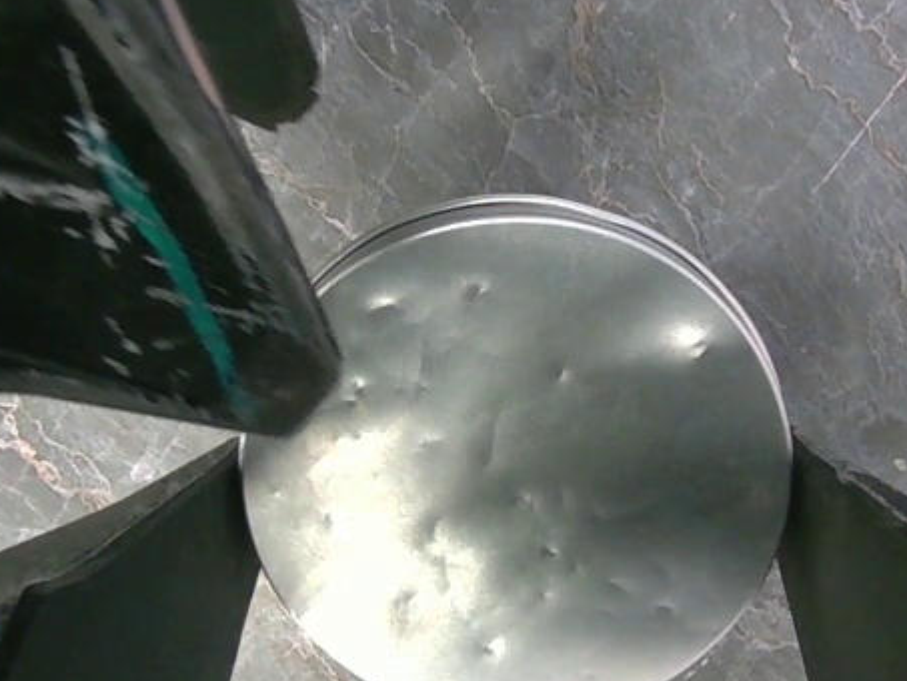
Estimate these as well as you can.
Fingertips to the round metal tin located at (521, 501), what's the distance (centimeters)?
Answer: 2.0 centimeters
